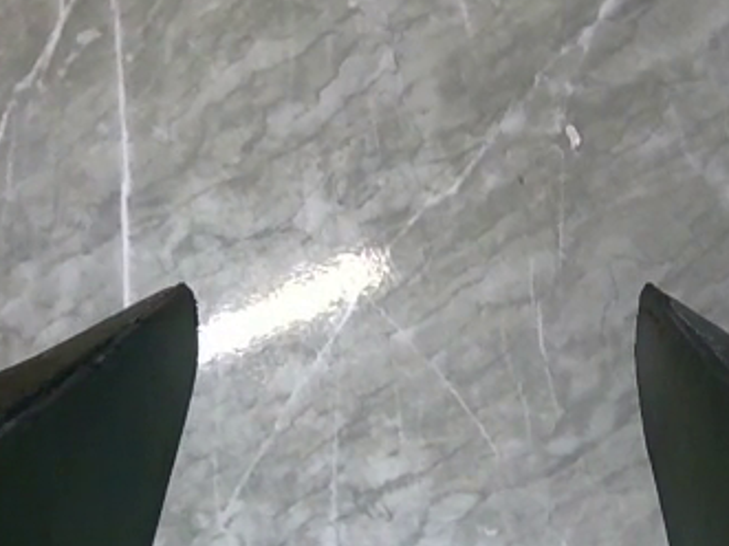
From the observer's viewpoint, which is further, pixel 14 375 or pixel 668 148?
pixel 668 148

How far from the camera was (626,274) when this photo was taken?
262 mm

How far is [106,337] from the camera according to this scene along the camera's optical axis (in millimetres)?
122

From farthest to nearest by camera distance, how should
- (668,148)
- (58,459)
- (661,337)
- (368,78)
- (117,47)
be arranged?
(117,47)
(368,78)
(668,148)
(661,337)
(58,459)

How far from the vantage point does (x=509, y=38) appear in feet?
0.891

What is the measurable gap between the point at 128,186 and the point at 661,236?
180mm

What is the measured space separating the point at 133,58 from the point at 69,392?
0.742ft

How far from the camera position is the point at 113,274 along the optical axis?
309 millimetres

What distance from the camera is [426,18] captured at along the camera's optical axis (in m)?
0.279

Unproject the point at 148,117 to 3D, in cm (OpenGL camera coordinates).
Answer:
(-7.5, 5.4, -30.6)

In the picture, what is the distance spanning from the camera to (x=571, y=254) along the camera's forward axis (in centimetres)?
26.7

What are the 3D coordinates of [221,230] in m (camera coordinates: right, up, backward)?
(-0.048, 0.015, -0.298)

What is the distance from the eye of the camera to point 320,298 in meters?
0.289

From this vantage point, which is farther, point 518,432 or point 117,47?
point 117,47

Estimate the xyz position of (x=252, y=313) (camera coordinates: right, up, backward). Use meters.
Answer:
(-0.037, -0.013, -0.295)

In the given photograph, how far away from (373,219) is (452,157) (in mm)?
33

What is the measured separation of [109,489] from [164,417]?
0.023m

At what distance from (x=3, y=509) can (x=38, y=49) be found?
0.859ft

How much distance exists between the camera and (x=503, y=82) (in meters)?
0.272

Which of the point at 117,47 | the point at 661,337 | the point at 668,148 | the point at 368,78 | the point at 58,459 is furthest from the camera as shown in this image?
the point at 117,47

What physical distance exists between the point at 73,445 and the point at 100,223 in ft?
0.705

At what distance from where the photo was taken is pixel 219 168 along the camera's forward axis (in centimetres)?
29.9

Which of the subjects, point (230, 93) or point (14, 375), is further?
point (230, 93)
